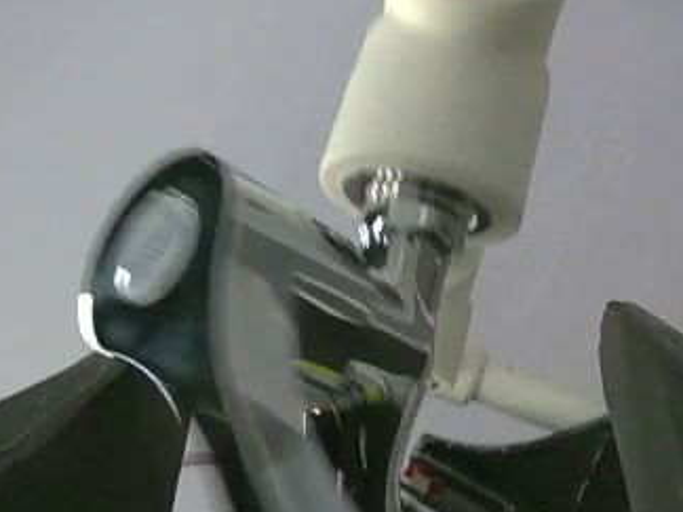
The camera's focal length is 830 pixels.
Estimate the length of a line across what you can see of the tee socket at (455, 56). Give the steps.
True span ~ 3.5 cm
Endpoints: (366, 37), (549, 77)
Span in pixels = sqrt((549 - 366)**2 + (77 - 37)**2) = 187 px
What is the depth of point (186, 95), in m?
0.780
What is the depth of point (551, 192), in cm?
75.4
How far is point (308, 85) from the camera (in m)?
0.777
